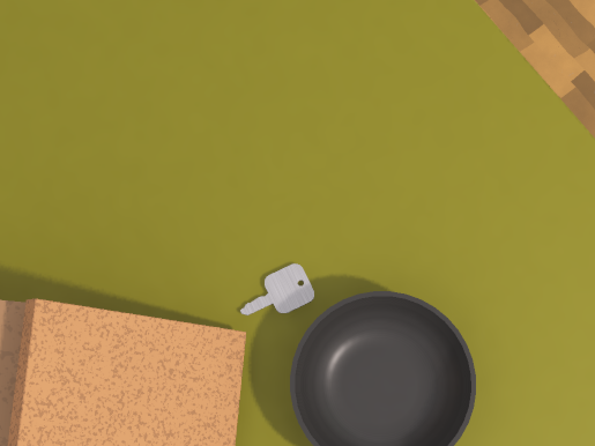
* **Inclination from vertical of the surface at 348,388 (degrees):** 90°
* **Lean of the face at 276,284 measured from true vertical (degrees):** 90°
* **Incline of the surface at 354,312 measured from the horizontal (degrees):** 53°
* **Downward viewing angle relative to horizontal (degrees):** 79°
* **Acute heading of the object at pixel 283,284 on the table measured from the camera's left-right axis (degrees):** 26°
